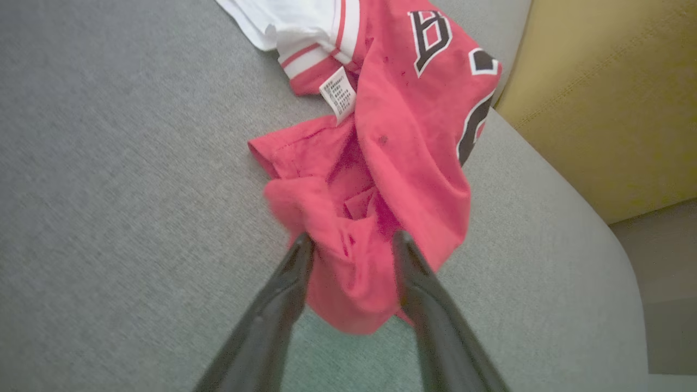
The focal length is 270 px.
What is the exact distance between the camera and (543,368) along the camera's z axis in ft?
0.682

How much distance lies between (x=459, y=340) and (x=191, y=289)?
0.134m

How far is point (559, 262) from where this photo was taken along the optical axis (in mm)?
267

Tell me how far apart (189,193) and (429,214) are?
0.454 feet

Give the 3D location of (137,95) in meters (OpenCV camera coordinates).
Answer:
(-0.130, -0.075, 0.160)

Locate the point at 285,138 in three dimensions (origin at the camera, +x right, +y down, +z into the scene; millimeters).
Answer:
(-40, -50, 168)

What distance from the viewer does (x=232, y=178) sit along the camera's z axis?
0.164m

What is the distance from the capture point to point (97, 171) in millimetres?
142

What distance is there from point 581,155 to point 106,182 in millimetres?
603

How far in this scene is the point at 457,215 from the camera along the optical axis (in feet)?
0.504

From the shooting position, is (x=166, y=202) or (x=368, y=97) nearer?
(x=166, y=202)

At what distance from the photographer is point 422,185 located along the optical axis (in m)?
0.154

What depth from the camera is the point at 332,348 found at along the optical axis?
156 millimetres

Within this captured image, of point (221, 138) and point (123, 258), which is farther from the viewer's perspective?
point (221, 138)

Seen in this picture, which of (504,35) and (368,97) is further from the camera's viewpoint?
(504,35)

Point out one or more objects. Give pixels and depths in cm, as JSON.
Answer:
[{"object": "white care label", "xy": [338, 92], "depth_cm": 18.5}]

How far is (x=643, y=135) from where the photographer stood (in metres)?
0.372

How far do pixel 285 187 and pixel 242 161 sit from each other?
65 millimetres
